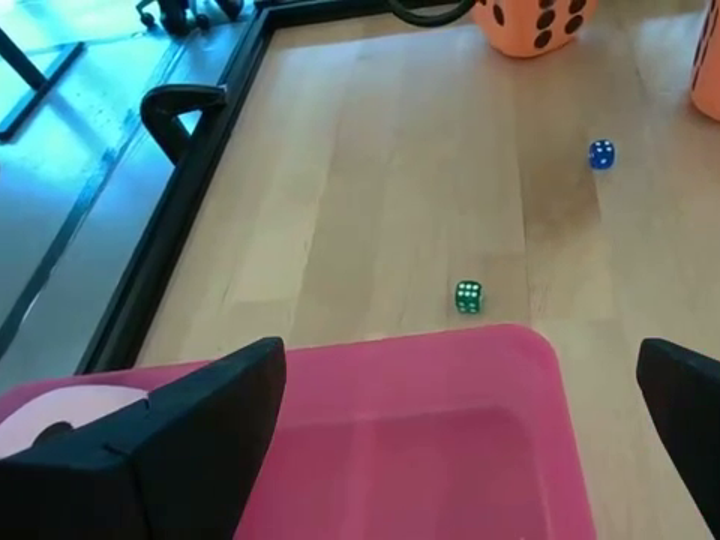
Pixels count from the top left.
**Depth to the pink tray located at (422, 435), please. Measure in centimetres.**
25.3 cm.

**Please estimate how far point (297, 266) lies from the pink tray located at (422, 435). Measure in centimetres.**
15.0 cm.

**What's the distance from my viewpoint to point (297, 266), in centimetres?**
34.6 cm.

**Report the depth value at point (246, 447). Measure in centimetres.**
9.1 cm.

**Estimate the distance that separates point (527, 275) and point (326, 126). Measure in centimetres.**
23.3 cm.

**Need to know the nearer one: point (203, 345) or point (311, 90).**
Point (203, 345).

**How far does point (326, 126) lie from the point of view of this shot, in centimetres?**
43.5 cm.

